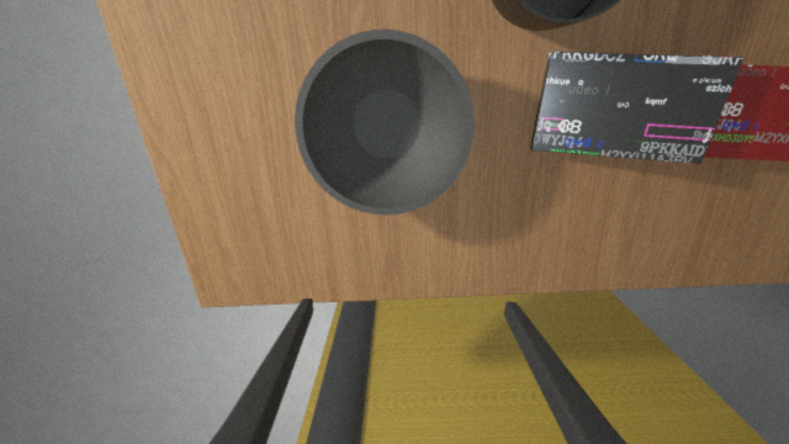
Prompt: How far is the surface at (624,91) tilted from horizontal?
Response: 12°

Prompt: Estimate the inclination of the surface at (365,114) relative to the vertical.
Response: 90°

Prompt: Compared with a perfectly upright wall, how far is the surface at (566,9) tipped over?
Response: 89°

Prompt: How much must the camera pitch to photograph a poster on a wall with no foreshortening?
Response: 68°

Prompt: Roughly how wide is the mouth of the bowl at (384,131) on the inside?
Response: 4 inches

